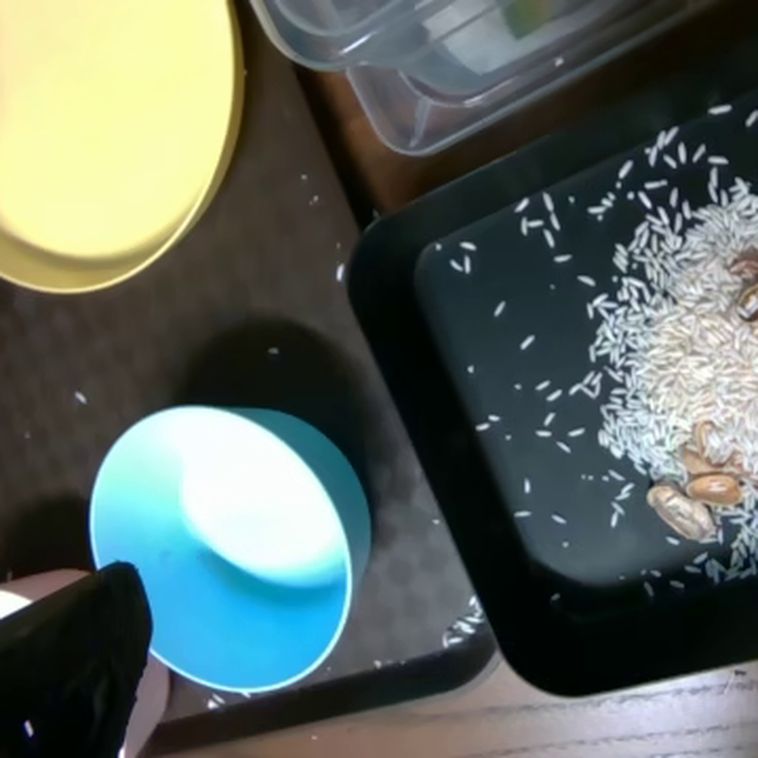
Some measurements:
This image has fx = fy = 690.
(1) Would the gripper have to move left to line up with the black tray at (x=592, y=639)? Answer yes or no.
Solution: No.
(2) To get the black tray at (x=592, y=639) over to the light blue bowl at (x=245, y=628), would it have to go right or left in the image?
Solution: left
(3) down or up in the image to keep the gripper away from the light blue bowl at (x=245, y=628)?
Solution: up
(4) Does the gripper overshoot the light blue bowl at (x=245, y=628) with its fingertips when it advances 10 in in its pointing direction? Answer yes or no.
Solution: Yes.
